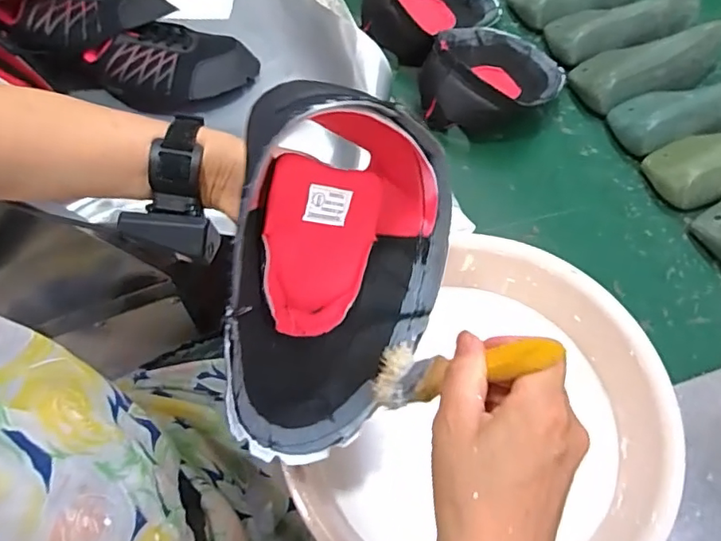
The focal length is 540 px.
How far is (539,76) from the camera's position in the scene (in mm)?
838

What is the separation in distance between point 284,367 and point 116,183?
183 mm

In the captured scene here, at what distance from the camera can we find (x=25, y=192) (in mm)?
392

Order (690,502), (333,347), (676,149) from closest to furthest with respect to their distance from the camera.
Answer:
(333,347)
(690,502)
(676,149)

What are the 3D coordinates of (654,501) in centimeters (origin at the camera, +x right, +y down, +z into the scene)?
(21.5, 16.9, 39.6)

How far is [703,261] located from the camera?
2.246ft

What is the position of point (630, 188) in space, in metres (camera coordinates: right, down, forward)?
(0.374, -0.113, 0.751)

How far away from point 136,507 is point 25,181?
0.786 ft

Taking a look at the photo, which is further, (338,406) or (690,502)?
(690,502)

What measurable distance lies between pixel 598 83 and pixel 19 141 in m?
0.756

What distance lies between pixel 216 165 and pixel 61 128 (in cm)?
10.5

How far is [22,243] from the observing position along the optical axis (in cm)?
61.6

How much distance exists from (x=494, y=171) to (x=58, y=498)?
64.7 centimetres

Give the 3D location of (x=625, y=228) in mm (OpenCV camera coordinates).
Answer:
(348, -55, 712)

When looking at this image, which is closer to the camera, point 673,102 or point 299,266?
point 299,266

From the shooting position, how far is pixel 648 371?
17.62 inches

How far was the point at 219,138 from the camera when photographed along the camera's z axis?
395 mm

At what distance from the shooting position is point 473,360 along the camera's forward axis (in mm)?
297

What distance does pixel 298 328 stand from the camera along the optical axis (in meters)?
0.365

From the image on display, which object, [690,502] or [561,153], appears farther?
[561,153]

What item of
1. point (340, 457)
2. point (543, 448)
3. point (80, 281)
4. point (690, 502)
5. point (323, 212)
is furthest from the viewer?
point (80, 281)

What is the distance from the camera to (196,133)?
390 millimetres

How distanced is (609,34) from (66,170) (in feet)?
2.626
